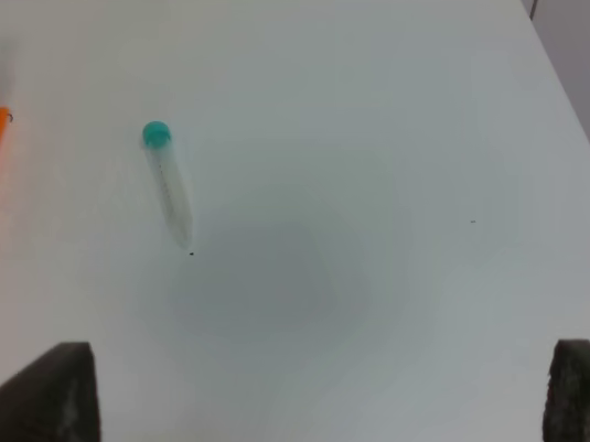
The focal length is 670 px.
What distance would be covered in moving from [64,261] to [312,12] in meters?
0.315

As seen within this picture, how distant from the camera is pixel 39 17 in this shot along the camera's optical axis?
58.7 cm

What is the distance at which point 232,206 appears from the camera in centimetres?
44.4

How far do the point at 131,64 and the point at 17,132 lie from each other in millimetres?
107

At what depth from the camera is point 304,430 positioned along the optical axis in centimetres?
34.3

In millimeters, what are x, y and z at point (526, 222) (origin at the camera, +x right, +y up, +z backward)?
(149, -1, -434)

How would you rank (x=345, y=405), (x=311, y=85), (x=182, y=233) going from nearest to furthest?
(x=345, y=405) < (x=182, y=233) < (x=311, y=85)

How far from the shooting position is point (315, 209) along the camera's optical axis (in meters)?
0.442

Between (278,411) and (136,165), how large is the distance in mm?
208

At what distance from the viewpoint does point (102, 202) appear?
447 mm

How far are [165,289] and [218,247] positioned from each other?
43 mm

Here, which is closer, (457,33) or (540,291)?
(540,291)

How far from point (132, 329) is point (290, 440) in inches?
4.38

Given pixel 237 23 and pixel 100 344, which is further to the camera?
pixel 237 23

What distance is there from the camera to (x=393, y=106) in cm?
51.0

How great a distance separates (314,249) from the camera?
0.420m

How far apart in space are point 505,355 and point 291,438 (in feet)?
0.414

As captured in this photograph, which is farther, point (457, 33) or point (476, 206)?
point (457, 33)

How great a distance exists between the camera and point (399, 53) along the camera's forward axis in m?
0.553

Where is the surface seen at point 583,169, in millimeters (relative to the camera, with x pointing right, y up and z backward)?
(199, 36, -465)

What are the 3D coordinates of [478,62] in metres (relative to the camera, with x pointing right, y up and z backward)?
(0.148, 0.129, -0.545)

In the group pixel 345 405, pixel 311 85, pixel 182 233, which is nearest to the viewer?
pixel 345 405

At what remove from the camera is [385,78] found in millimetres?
532
